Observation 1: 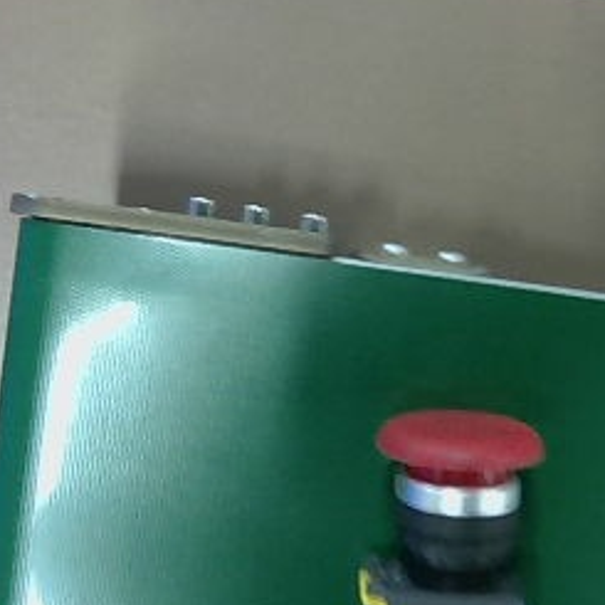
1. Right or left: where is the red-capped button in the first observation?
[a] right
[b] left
a
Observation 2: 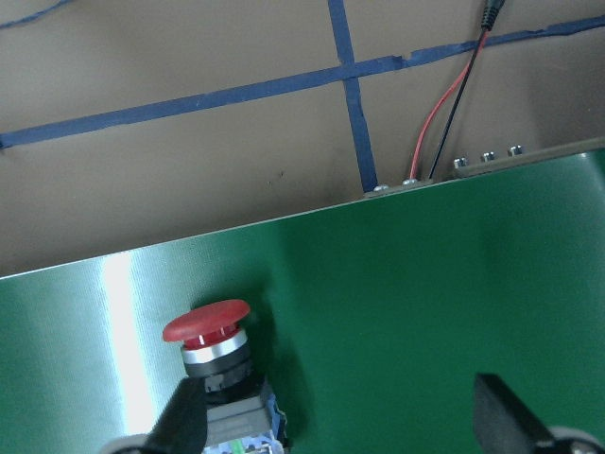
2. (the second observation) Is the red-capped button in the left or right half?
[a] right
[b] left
b
